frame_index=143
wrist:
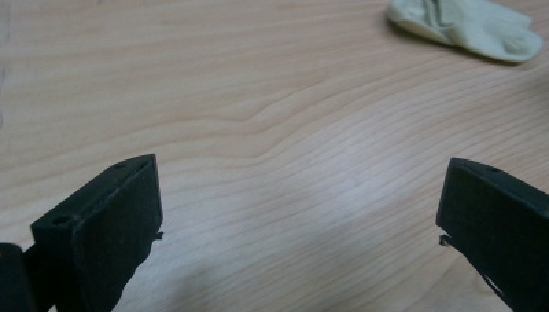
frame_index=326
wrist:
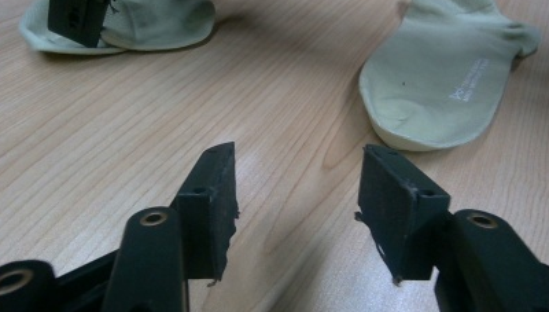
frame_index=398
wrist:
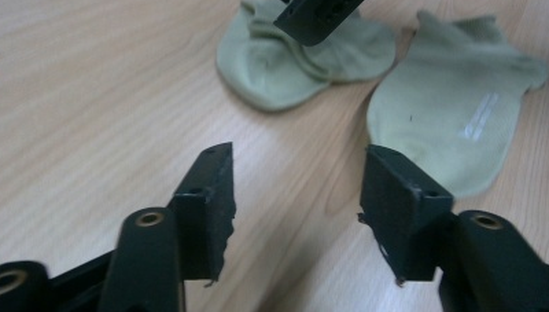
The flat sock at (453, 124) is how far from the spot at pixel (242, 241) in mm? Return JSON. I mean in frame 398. {"answer_mm": 138}
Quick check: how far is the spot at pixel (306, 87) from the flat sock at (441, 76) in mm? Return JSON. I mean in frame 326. {"answer_mm": 87}
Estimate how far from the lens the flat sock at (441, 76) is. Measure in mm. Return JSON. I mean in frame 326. {"answer_mm": 188}
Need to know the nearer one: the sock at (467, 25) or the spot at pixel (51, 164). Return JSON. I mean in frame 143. {"answer": "spot at pixel (51, 164)"}
